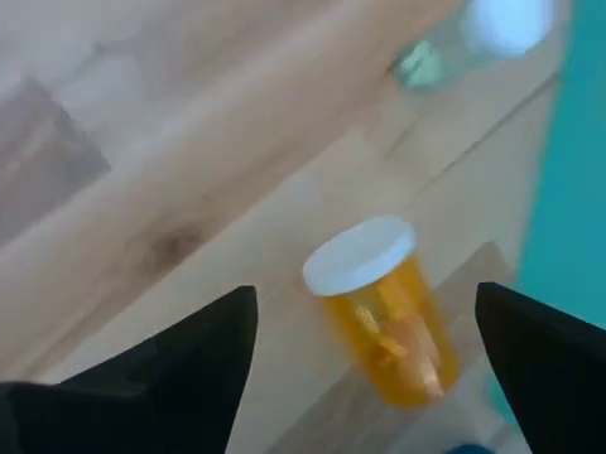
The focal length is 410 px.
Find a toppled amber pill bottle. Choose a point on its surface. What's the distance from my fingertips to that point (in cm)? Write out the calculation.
Where the fingertips would meet: pixel (365, 302), depth ≈ 11.0 cm
Toppled amber pill bottle: pixel (384, 312), depth ≈ 15.1 cm
Ahead = object depth − fingertip depth = 15.1 − 11.0 = 4.1 cm
Right of the fingertips ≈ 1.1 cm
Down from the fingertips ≈ 1.1 cm
Total distance = √(ahead² + right² + down²) = √(4.1² + 1.1² + 1.1²) = 4.4 cm
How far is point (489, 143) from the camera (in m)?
0.205
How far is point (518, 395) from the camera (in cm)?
8.6
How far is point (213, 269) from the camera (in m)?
0.170
